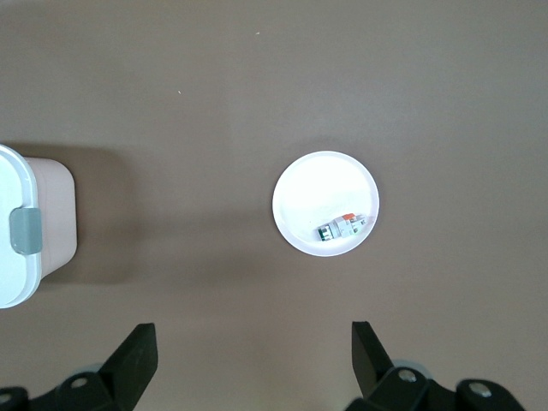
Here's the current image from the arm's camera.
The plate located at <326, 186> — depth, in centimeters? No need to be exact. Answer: 59cm
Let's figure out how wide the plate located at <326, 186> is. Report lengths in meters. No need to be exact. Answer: 0.19m
